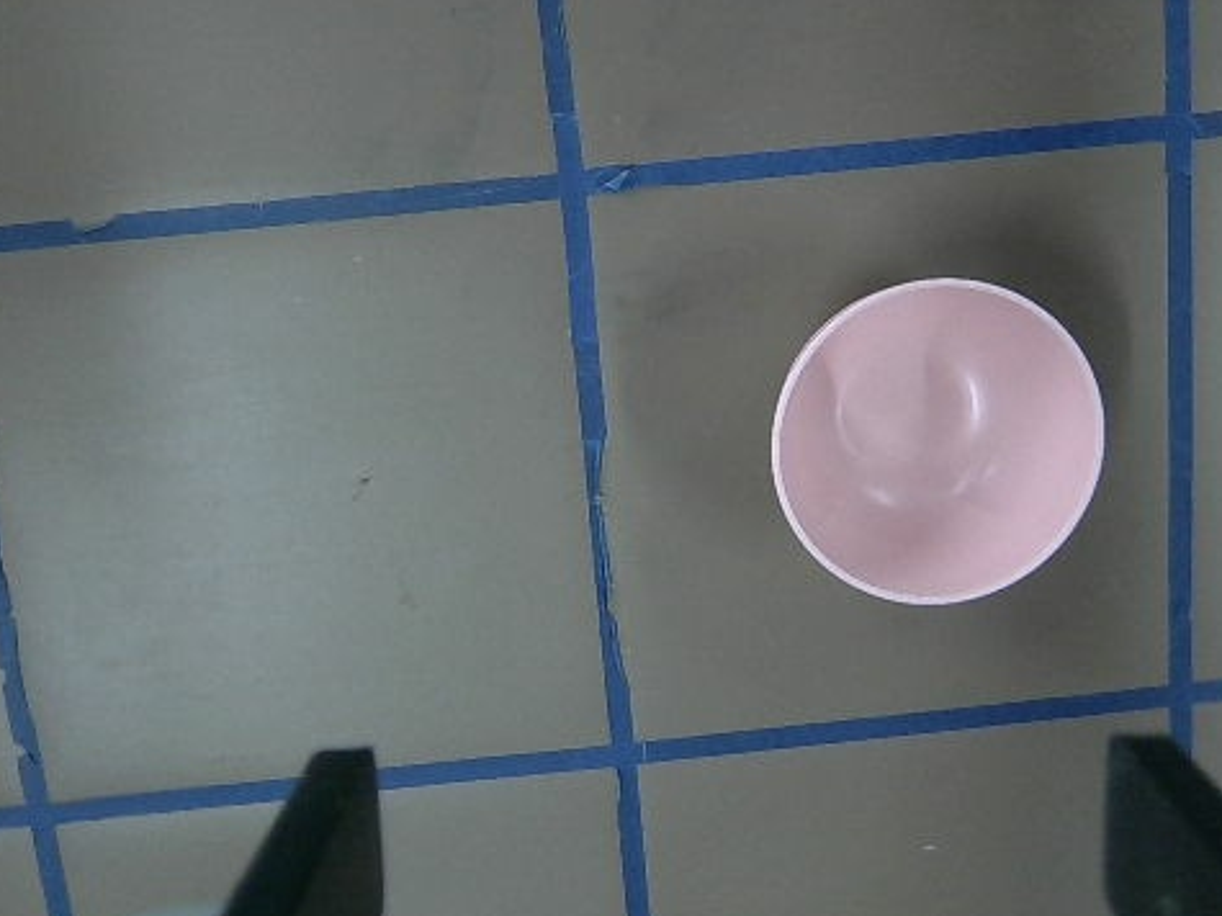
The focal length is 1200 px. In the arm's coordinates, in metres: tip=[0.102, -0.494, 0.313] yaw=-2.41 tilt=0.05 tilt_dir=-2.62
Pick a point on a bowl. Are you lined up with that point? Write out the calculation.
Bowl: pixel (940, 412)
Where the gripper would land: (646, 397)
Gap right in the image ≈ 0.117 m
Gap up in the image ≈ -0.009 m
Image right, in the arm's axes = (cos(yaw), sin(yaw)) = (cos(-2.41), sin(-2.41)) = (-0.744, -0.668)
Image up, in the arm's axes = (-sin(yaw), cos(yaw)) = (0.668, -0.744)
Move = gap right · image right + gap up · image up = 0.117 · (-0.744, -0.668) + (-0.009) · (0.668, -0.744) = (-0.093, -0.071) m
Target = tip + move = (0.102, -0.494) + (-0.093, -0.071) = (0.009, -0.565) m
Length of the move = √((-0.093)² + (-0.071)²) = 0.117 m
Lined up (within 0.02 m)? 0.117 ≥ 0.02, so no
